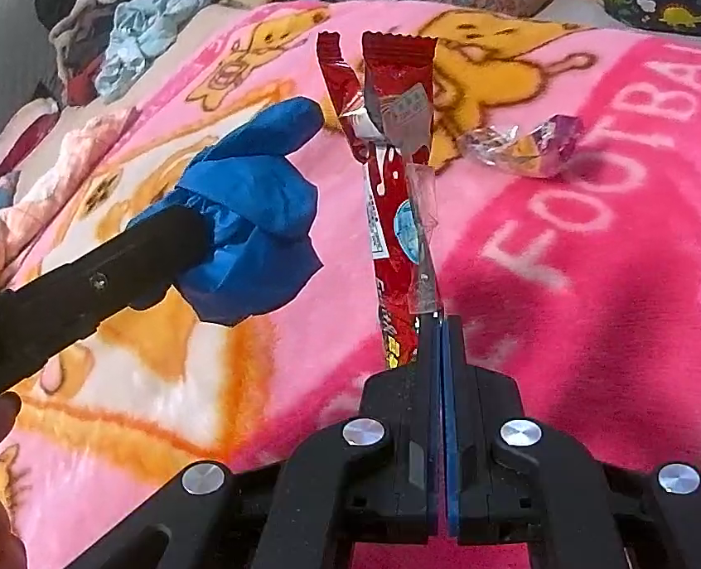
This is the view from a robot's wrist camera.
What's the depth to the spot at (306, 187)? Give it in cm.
The depth is 15.6 cm.

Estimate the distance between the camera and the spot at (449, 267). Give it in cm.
24.7 cm from the camera.

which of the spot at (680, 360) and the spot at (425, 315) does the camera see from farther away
the spot at (680, 360)

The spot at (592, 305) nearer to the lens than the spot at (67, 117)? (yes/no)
Yes.

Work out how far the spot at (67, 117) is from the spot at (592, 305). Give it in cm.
Approximately 167.9 cm.

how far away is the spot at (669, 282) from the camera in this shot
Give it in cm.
The spot at (669, 282) sits about 17.9 cm away.

